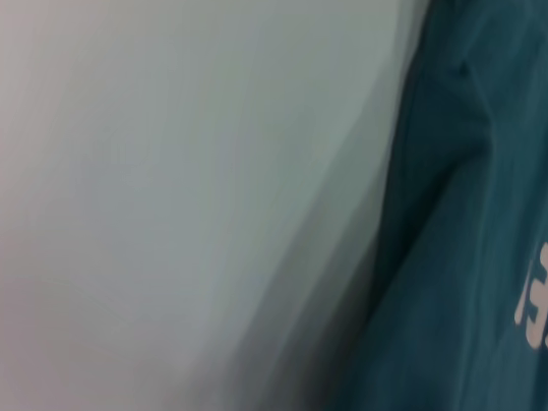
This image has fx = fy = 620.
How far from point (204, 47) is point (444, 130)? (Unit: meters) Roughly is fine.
0.10 m
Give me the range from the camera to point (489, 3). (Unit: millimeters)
228 mm
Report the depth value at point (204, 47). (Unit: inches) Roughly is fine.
6 in
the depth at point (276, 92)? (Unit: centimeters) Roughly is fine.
18 cm
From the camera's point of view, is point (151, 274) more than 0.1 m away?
yes
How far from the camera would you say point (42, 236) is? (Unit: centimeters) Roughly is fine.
13 cm
